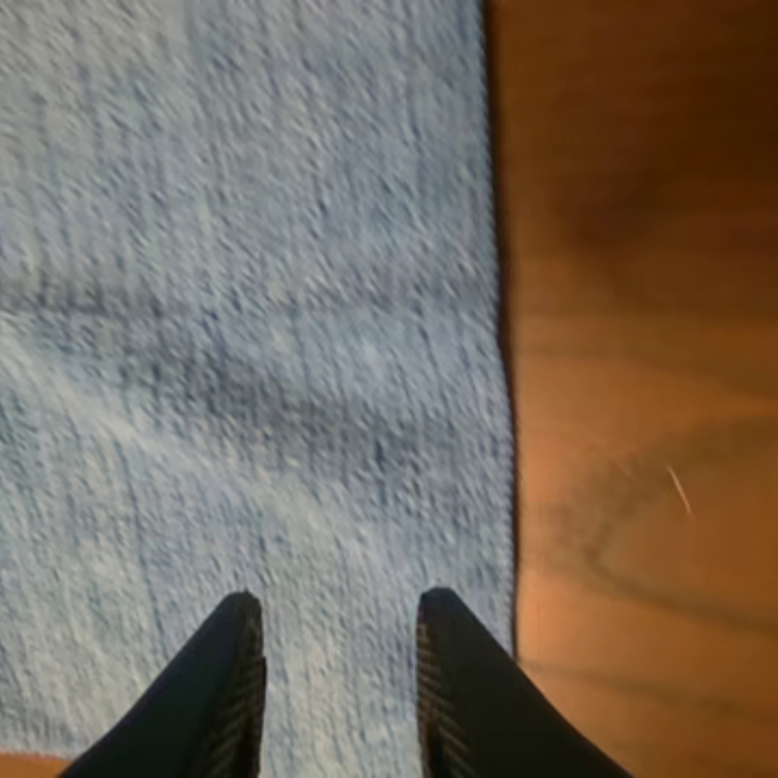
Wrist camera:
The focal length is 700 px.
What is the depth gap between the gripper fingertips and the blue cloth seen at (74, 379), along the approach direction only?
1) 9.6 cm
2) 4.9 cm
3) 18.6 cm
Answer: 1
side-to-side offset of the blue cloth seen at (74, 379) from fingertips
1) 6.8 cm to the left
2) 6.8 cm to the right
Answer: 1
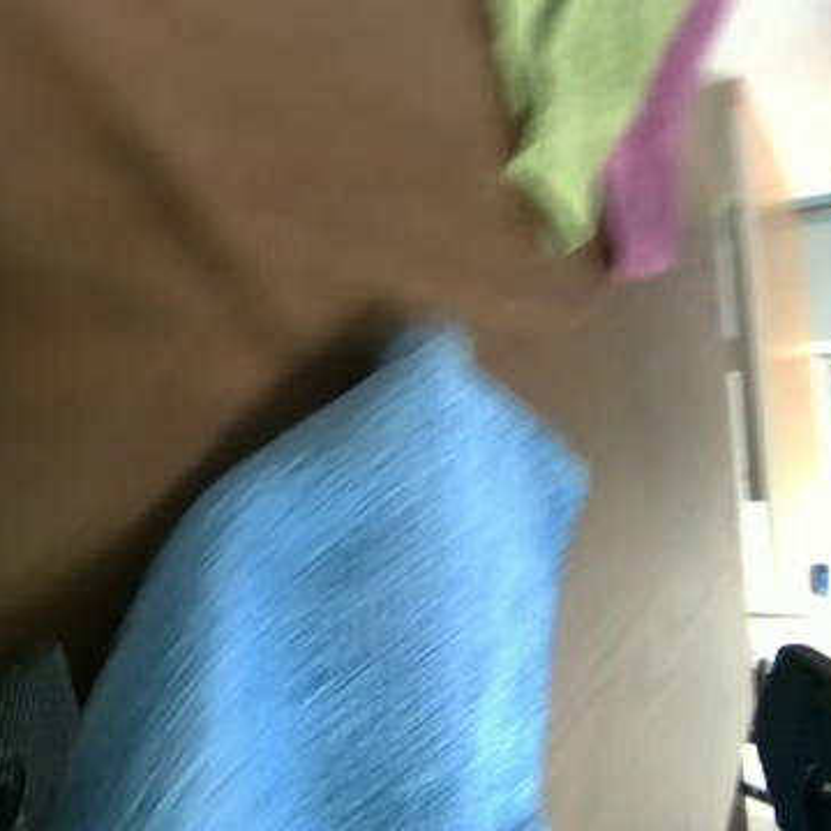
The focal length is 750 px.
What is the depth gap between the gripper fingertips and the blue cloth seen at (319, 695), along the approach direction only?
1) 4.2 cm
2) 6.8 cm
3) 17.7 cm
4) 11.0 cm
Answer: 1
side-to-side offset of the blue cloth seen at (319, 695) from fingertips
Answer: 1.7 cm to the left
